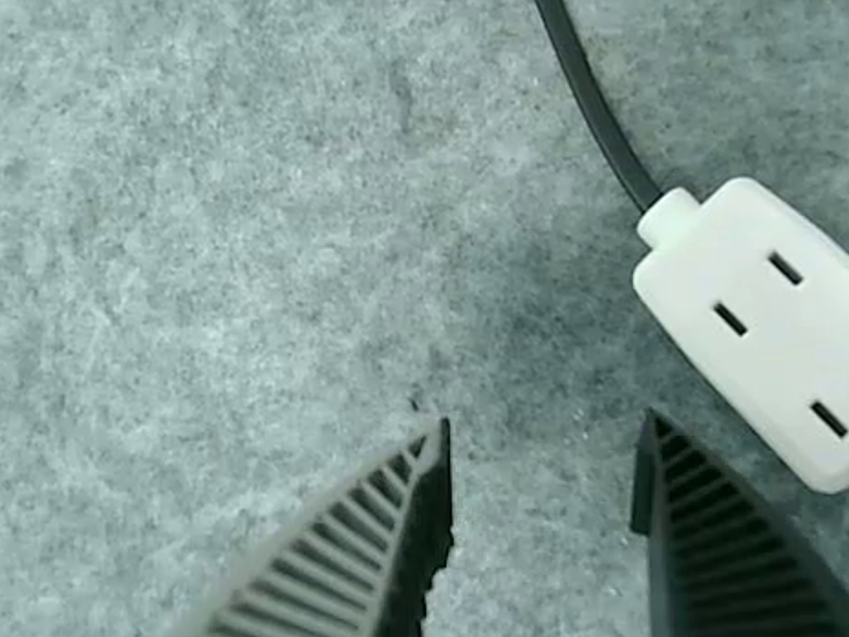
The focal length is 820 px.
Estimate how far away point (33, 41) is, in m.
0.194
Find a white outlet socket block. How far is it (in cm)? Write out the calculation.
Position in the image: (835, 372)
Opposite edges: (716, 387), (848, 255)
Size in the image = √((848 − 716)² + (387 − 255)²) = 187 px
Real size ≈ 2.9 cm
Depth = focal length × real size ÷ size in the image = 820 × 2.9 ÷ 187 = 12.7 cm
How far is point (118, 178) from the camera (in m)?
0.186
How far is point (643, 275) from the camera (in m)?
0.138
